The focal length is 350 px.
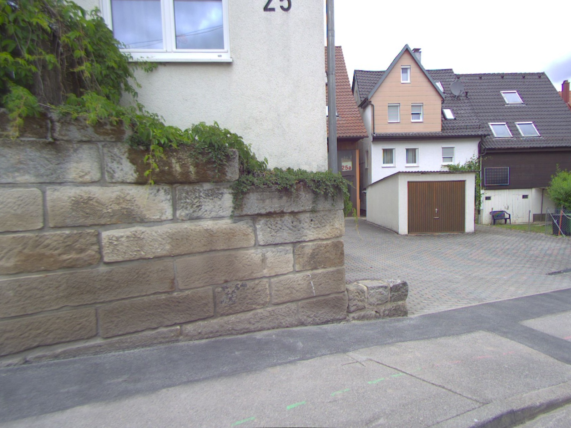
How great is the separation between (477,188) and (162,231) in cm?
2299

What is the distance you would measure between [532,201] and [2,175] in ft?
87.1

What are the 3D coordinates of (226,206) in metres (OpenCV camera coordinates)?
(-0.58, -0.07, 3.48)

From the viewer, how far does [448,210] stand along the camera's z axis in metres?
14.5

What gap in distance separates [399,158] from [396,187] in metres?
8.17

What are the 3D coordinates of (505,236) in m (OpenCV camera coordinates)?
(8.27, 0.81, 12.96)

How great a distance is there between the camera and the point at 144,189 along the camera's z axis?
123 inches

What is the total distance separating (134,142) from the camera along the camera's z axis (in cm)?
313

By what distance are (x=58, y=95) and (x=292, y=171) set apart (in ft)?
7.86

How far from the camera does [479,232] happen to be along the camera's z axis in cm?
1376

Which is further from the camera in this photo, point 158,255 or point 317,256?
point 317,256

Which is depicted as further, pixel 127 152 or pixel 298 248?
pixel 298 248

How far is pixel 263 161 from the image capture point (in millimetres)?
4099

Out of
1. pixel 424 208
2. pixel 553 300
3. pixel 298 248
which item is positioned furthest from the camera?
pixel 424 208

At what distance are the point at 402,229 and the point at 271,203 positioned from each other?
11.9 metres

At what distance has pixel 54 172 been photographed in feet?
9.28

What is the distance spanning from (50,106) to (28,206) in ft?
3.17

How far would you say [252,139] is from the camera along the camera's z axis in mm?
4161

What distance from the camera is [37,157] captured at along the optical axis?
2761mm

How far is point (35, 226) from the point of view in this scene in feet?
9.16

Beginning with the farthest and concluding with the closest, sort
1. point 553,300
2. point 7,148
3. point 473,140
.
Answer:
point 473,140 → point 553,300 → point 7,148

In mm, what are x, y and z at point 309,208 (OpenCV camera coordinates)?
(267, -63, 3890)

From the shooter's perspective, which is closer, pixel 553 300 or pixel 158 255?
pixel 158 255
